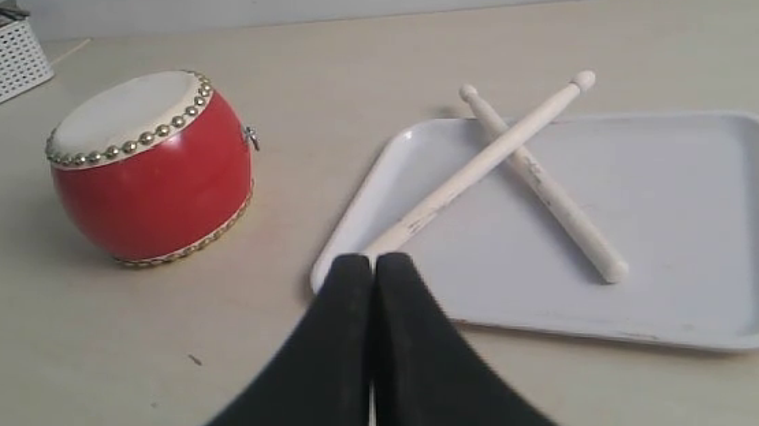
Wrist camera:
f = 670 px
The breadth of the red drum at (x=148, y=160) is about 13.2 centimeters.
